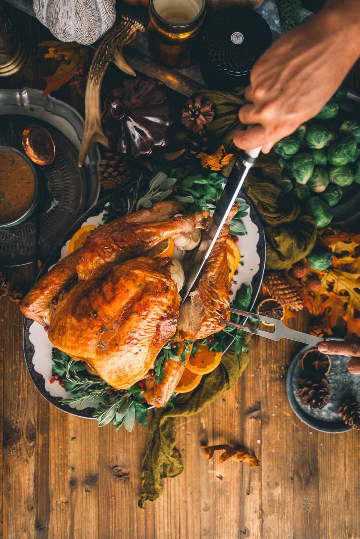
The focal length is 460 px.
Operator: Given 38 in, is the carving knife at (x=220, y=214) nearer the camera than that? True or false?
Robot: true
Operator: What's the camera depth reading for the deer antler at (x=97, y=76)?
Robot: 29.5 in
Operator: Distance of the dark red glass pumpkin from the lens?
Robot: 28.3 in
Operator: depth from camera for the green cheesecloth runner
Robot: 31.1 in
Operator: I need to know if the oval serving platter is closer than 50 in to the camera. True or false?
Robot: true
